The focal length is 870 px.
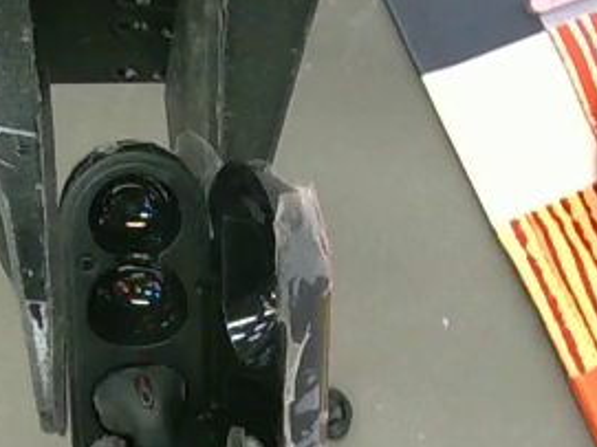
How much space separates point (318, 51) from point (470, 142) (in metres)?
0.10

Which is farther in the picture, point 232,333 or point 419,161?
point 419,161

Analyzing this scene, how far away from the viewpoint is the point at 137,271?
0.14 m

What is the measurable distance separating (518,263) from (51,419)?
379 mm

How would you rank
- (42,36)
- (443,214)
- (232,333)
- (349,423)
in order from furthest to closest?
(443,214) > (349,423) > (42,36) > (232,333)

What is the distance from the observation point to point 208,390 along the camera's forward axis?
14.4cm

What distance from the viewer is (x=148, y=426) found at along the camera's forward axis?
139 mm

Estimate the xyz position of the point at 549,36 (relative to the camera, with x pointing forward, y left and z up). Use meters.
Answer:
(0.538, -0.143, 0.106)

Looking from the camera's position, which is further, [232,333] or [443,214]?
[443,214]

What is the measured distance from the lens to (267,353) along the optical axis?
0.438ft

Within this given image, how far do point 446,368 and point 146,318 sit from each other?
34.8 centimetres

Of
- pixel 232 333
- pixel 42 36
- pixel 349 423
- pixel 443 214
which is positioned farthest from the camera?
pixel 443 214

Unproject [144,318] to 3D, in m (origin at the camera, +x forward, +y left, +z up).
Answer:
(0.143, 0.026, -0.016)

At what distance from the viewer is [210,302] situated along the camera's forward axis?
14.4 cm

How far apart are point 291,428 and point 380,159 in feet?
1.18

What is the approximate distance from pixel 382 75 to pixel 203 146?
367 millimetres

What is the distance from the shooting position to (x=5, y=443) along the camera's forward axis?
1.280ft

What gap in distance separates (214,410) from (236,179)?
0.04 metres

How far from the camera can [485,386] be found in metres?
0.47

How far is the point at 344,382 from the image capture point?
0.45m

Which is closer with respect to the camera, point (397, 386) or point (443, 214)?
point (397, 386)

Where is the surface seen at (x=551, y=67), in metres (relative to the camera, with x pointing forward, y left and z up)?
(0.533, -0.144, 0.088)

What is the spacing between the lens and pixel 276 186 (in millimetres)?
132
